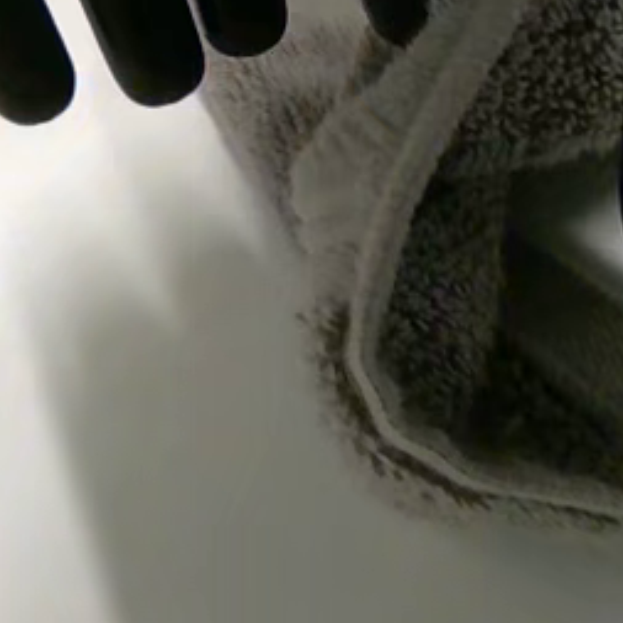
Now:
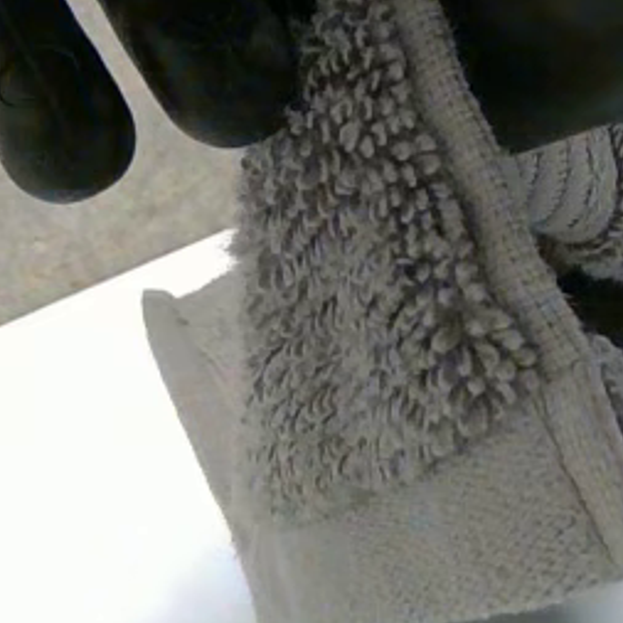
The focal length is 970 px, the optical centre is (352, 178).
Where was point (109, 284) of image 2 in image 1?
out of view
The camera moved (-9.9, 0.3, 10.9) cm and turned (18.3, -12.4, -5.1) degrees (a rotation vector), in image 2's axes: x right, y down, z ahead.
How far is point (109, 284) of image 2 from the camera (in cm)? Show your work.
Same point in image 1: out of view, so can't triangulate
Estimated depth ≈ 58.4 cm
